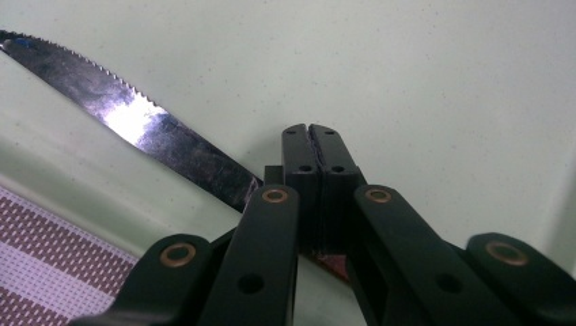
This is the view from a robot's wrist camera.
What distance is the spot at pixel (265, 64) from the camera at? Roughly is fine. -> It's roughly 4 inches from the lens.
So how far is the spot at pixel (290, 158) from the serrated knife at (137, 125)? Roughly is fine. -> Looks like 2 inches.
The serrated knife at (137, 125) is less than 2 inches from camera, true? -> Nope.
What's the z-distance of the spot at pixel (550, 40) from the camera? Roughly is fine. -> It's about 6 inches away.
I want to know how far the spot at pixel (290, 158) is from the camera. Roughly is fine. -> It's about 3 inches away.
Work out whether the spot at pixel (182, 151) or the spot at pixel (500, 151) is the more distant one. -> Probably the spot at pixel (500, 151).
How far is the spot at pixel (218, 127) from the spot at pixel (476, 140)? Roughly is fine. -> It's about 4 inches.
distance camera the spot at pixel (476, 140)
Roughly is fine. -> The spot at pixel (476, 140) sits about 5 inches away.
